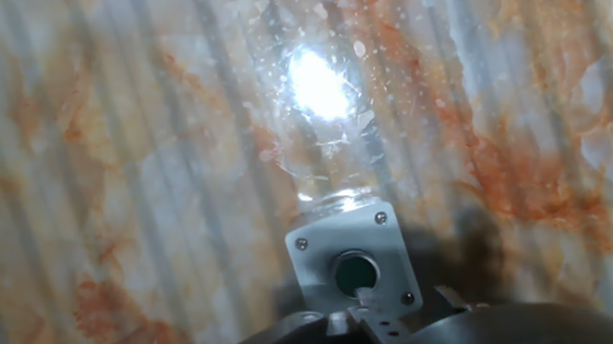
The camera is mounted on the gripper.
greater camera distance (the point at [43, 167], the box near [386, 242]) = The point at [43, 167].
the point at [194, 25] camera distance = 37.3 cm.
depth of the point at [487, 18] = 36.8 cm.
